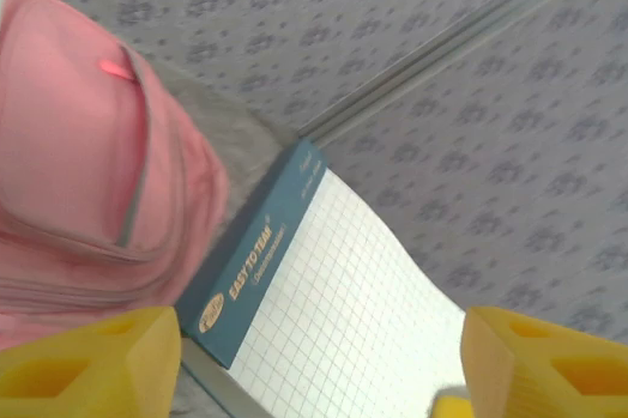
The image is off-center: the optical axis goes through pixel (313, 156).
Prompt: Determine where the notepad lies with respect to the gripper's fingertips, reporting x, y, z in inches with camera axes x right, y down, z forward.
Response: (0.0, 1.2, 2.2)

